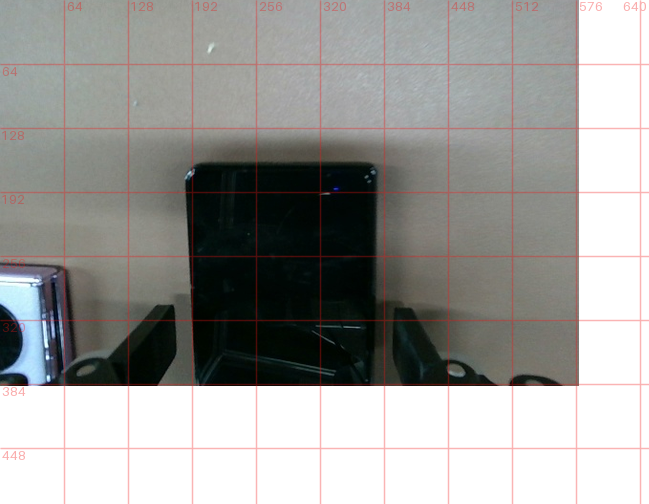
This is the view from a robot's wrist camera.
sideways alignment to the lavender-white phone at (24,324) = 10.3 cm to the left
